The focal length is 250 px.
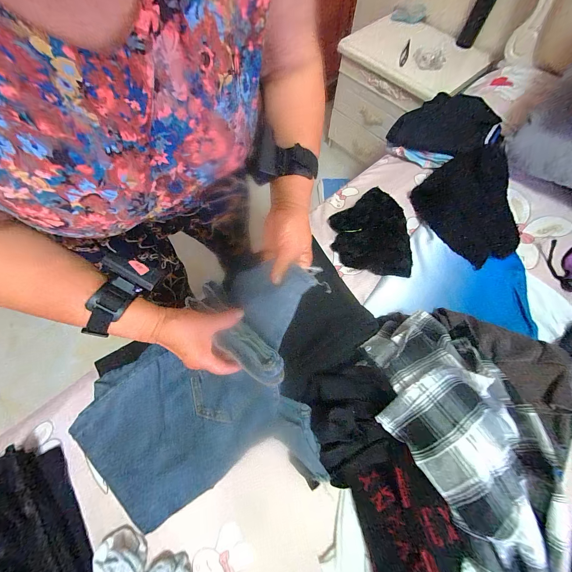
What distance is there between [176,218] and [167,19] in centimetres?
35.2

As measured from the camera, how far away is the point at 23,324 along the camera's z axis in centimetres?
102.6

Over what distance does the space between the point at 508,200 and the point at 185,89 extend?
775mm

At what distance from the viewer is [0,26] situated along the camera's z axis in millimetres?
127

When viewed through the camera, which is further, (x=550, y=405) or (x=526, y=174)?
(x=526, y=174)

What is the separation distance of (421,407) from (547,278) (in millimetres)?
505

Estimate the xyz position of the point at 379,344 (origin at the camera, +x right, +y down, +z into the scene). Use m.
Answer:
(0.161, 0.100, 0.433)

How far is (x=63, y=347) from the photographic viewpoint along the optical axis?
3.218 feet

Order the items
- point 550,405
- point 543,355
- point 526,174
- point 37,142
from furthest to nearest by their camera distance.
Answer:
point 526,174 → point 543,355 → point 550,405 → point 37,142

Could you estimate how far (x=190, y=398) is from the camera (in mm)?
409

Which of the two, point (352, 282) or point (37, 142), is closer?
point (37, 142)

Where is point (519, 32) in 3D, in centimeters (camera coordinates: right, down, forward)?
(78.7, -85.2, 85.3)

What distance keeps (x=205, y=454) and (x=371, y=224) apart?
53.8 cm

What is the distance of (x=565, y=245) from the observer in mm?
618

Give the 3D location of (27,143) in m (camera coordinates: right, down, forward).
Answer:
(-0.166, -0.092, 0.168)

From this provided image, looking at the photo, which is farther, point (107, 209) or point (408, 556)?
point (408, 556)

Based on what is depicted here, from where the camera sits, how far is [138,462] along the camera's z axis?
0.382 m

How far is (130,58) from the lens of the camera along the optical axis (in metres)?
0.165

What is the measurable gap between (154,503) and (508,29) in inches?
64.05

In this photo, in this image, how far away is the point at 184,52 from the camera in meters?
0.187

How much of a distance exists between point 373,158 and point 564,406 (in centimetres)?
113.3

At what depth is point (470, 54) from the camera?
100.1cm

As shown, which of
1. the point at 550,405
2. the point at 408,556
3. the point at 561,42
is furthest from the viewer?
the point at 561,42
